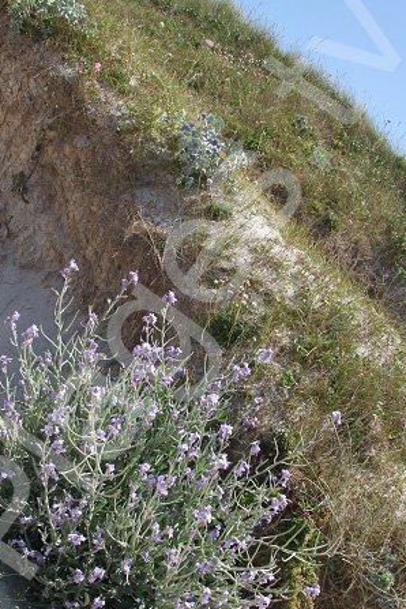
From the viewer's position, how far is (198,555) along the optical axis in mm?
3866

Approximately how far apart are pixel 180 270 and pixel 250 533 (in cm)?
235

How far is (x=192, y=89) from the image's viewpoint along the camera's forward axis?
937 cm

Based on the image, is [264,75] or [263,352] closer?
[263,352]

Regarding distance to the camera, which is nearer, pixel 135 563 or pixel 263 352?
pixel 135 563

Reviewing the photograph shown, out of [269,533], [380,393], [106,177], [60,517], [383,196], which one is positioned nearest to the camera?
[60,517]

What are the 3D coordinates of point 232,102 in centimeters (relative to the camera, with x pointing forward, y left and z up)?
(956, -36, 250)

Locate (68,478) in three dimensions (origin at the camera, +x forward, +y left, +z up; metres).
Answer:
(3.93, 0.70, -0.91)

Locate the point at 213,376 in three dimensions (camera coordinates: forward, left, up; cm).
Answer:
(522, -7, -50)

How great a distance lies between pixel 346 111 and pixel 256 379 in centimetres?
740

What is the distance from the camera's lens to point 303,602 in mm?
4245

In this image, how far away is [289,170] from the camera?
8.72 metres

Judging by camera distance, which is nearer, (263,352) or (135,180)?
(263,352)

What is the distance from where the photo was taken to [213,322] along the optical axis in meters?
5.63

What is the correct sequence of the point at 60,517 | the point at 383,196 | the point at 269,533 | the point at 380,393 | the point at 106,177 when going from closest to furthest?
the point at 60,517 < the point at 269,533 < the point at 380,393 < the point at 106,177 < the point at 383,196

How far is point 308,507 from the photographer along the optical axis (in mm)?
4648

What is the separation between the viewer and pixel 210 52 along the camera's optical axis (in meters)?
10.8

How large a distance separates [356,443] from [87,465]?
2113 millimetres

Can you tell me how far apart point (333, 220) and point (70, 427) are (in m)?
5.18

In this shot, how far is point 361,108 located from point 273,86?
1729 millimetres

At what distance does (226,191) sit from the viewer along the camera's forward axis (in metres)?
6.47

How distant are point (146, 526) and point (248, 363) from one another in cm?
174

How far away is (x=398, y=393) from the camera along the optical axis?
18.8 ft
